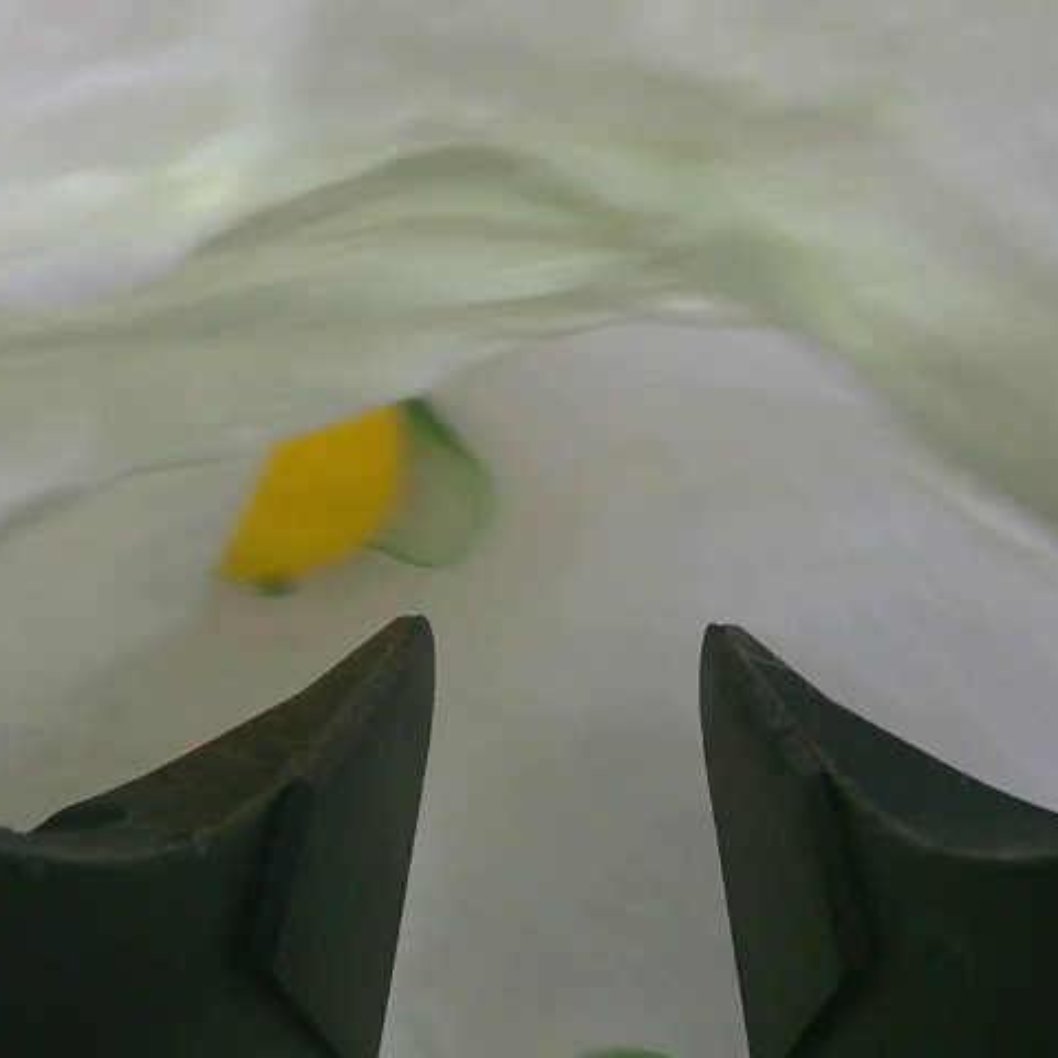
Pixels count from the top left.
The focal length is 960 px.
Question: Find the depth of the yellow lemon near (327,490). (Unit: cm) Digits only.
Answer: 21.7

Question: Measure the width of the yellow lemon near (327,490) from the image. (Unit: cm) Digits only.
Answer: 2.9

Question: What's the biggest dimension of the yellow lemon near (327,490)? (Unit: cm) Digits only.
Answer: 4.4

